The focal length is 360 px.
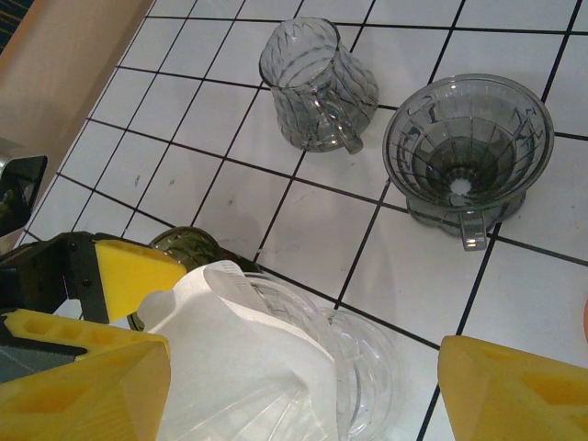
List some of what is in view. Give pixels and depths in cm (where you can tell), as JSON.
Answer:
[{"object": "white tiled table", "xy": [312, 231], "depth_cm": 36.1}, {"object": "smoky ribbed glass jug", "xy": [317, 83]}, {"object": "smoky glass funnel", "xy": [469, 152]}]

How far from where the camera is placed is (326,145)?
358 mm

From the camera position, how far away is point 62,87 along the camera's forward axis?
60.2 centimetres

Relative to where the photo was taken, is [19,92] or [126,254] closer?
[126,254]

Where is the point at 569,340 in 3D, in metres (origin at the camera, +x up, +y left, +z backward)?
(-0.082, -0.195, -0.254)

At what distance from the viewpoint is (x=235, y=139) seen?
1.443ft

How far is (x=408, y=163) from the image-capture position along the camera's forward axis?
0.918ft

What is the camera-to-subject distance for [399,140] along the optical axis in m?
0.27

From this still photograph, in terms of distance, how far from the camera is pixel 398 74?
14.83 inches

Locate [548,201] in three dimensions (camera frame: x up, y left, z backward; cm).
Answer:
(1.8, -20.2, -28.6)

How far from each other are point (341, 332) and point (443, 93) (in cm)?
21.0

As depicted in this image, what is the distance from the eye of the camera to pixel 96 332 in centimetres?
14.7

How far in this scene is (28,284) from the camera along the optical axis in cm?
19.3

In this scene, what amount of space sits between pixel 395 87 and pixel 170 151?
292 millimetres

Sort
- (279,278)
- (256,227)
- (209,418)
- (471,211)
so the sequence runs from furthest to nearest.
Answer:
(256,227)
(279,278)
(471,211)
(209,418)

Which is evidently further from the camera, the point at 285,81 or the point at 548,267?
the point at 285,81

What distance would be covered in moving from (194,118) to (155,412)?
1.466 feet

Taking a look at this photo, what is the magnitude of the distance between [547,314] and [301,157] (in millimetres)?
260
